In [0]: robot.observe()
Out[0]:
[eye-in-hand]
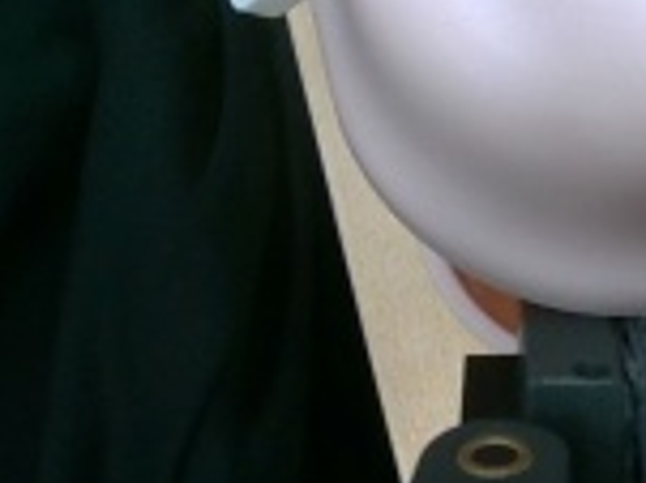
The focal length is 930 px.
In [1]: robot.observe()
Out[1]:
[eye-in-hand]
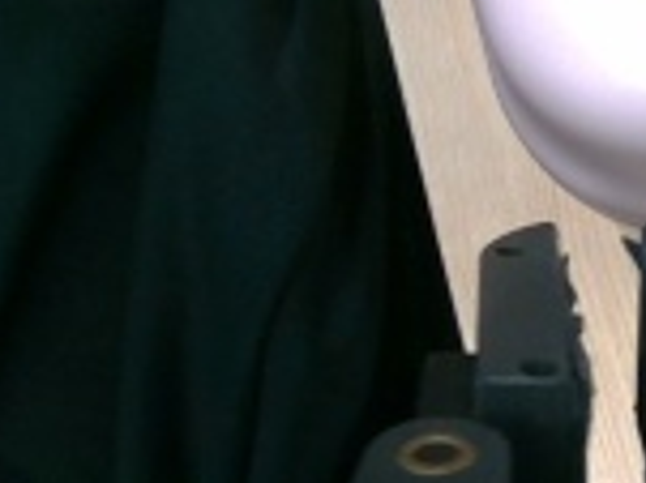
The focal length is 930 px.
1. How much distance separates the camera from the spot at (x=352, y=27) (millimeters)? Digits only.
284
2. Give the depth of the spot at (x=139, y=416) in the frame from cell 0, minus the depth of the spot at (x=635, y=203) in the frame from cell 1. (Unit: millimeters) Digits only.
178
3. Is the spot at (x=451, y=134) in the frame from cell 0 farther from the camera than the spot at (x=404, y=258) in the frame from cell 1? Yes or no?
No.
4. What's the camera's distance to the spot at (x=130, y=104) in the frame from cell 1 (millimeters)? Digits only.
283
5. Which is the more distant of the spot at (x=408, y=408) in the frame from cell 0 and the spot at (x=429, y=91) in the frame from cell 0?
spot at (x=408, y=408) in the frame from cell 0
